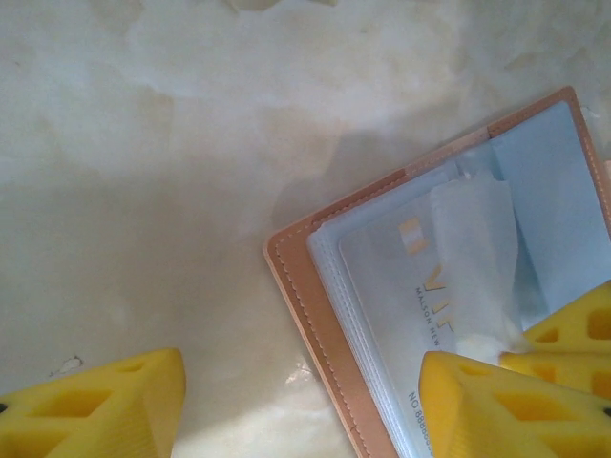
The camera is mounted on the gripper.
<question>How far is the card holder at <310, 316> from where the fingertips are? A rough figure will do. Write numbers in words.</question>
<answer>Three centimetres.</answer>
